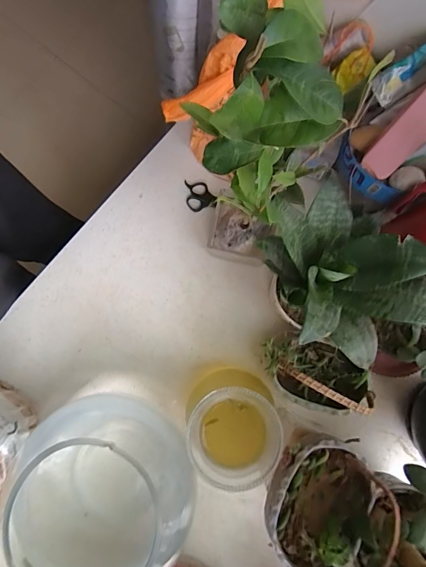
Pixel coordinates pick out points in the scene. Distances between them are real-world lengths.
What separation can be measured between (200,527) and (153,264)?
1.361 feet

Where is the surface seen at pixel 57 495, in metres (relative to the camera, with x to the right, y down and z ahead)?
(-0.221, 0.298, 0.573)

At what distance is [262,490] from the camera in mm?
620

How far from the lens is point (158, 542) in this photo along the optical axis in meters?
0.490

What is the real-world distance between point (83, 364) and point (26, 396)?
0.315ft

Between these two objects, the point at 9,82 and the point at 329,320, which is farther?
the point at 9,82

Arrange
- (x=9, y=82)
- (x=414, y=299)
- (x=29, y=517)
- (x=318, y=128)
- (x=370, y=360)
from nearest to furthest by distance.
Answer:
(x=318, y=128)
(x=414, y=299)
(x=370, y=360)
(x=29, y=517)
(x=9, y=82)

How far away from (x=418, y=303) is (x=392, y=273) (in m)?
0.041

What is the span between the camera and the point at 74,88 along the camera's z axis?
55.96 inches

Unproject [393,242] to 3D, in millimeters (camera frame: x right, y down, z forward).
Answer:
(206, -49, 430)

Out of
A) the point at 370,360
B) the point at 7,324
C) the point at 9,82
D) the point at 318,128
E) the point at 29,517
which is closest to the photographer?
the point at 318,128

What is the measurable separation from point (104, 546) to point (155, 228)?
18.66 inches

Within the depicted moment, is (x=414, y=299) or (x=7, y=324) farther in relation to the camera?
(x=7, y=324)

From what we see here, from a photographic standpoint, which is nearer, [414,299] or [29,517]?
[414,299]

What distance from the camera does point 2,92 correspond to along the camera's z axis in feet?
4.470

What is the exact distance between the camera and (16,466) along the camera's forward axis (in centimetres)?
52.4

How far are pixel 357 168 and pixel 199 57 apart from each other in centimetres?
39.7

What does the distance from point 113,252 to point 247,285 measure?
0.239m

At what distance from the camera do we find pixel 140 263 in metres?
0.655

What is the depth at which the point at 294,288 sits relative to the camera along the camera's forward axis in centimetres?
46.4

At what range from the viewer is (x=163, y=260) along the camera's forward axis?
2.140 feet

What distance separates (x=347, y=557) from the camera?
41.7cm

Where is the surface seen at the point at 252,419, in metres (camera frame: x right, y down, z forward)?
(0.051, 0.172, 0.507)
